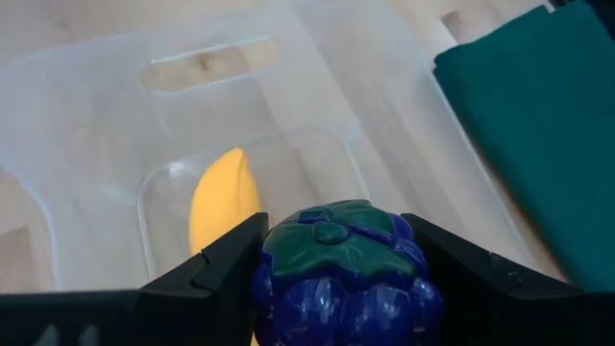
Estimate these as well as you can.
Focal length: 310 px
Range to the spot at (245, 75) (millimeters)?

approx. 194 mm

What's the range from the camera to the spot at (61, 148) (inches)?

approx. 6.7 in

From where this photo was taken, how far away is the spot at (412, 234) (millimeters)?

approx. 87 mm

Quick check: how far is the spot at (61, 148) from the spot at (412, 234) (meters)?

approx. 0.188 m

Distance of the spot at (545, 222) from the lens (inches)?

approx. 6.5 in

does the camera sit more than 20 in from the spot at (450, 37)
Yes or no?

no

